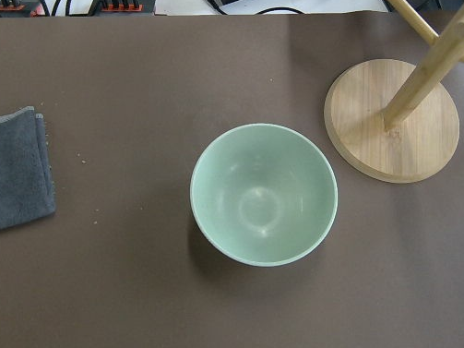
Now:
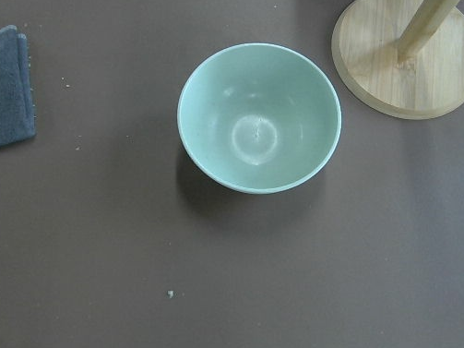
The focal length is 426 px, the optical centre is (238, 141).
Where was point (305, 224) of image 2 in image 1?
[309, 287]
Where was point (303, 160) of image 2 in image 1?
[304, 229]
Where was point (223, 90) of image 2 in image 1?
[229, 167]
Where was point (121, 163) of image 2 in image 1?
[136, 235]
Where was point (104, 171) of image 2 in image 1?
[121, 243]
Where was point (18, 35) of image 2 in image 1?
[36, 115]
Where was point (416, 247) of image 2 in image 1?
[409, 305]
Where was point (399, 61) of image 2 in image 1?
[386, 129]
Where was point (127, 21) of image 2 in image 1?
[136, 98]
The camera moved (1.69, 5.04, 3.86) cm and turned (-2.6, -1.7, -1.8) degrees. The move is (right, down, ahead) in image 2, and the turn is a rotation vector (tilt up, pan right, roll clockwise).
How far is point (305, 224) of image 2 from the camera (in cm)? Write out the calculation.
Same point in image 1: (309, 287)
Lens distortion: small
Corrected for the turn = (309, 287) rotated by (2.6, 1.7, 1.8) degrees = (317, 269)
Shift in y = 269 - 224 = 45 px
Pixels from centre = 269 - 141 = 128 px
Depth = (focal length · move down - pixels from centre · move ahead) / shift = (426 · 5.04 - 128 · 3.86) / 45 = (2147.04 - 494.08) / 45 = 1652.96 / 45 = 36.7 cm
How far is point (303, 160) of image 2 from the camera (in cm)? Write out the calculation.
Same point in image 1: (304, 229)
Lens distortion: small
Corrected for the turn = (304, 229) rotated by (2.6, 1.7, 1.8) degrees = (314, 212)
Shift in y = 212 - 160 = 52 px
Pixels from centre = 212 - 141 = 71 px
Depth = (focal length · move down - pixels from centre · move ahead) / shift = (426 · 5.04 - 71 · 3.86) / 52 = (2147.04 - 274.06) / 52 = 1872.98 / 52 = 36.0 cm
